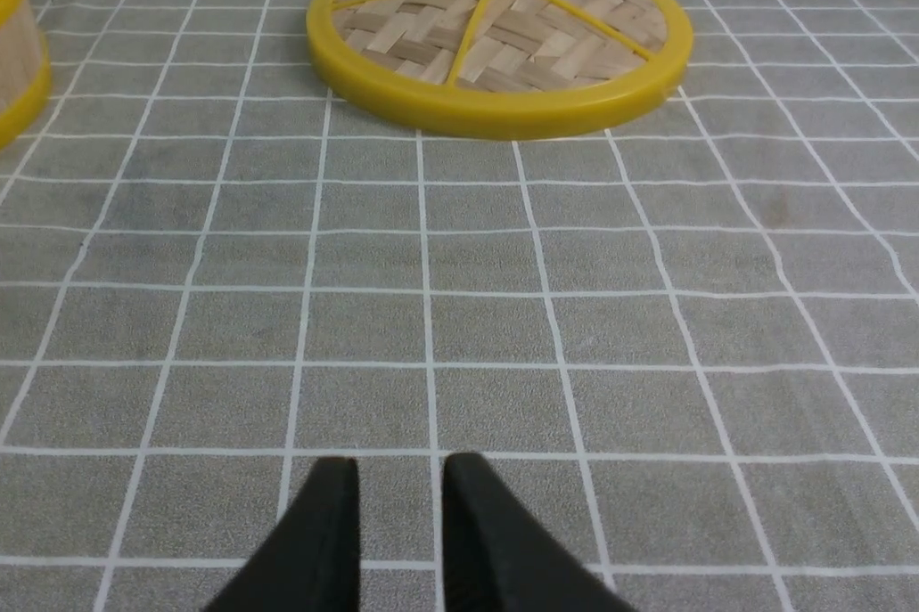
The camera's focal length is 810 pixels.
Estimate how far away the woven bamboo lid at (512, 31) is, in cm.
45.9
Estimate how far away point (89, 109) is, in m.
0.447
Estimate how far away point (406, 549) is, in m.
0.244
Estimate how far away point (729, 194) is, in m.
0.380
